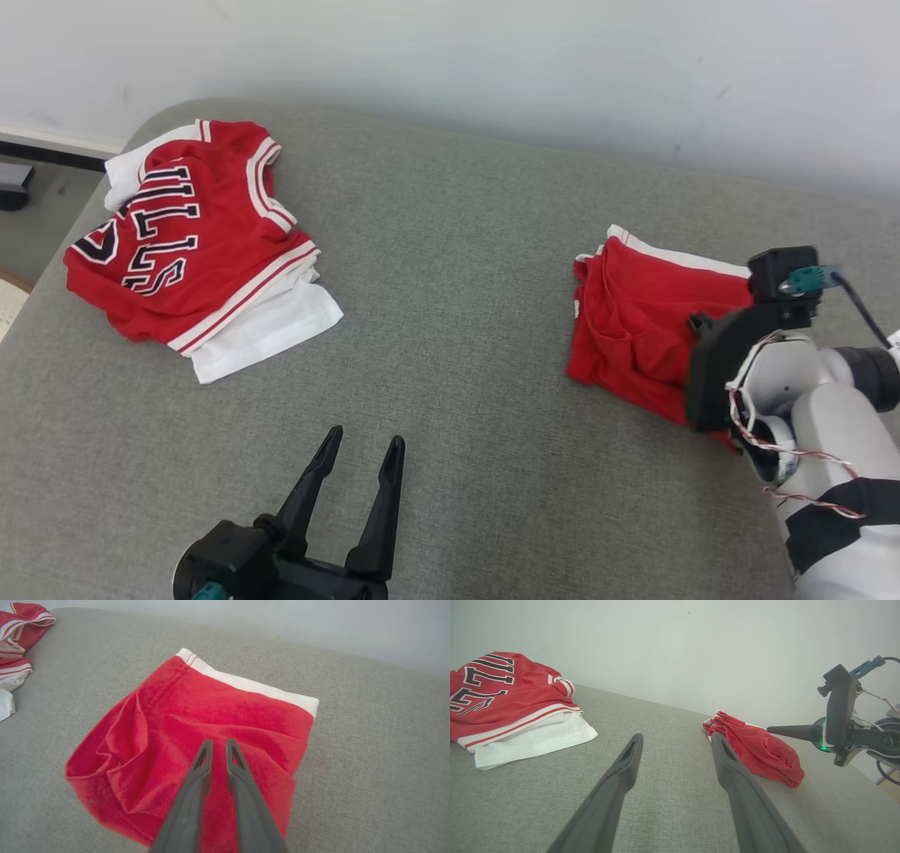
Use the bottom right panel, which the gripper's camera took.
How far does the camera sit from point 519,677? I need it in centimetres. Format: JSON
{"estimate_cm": 27.2}
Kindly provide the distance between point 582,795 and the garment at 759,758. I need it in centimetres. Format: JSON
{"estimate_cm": 26.5}
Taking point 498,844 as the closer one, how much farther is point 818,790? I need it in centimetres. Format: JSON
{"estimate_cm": 18.3}
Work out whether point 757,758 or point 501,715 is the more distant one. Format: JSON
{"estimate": "point 757,758"}
